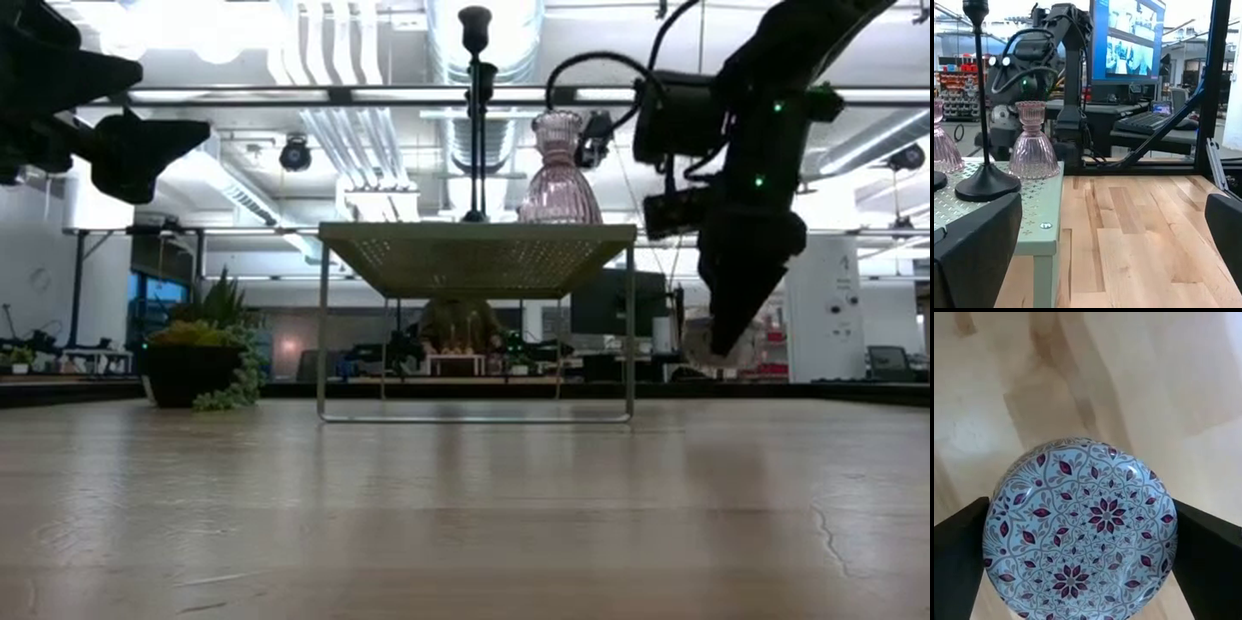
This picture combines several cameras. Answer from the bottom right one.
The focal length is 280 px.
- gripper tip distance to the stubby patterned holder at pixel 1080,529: 0.025 metres
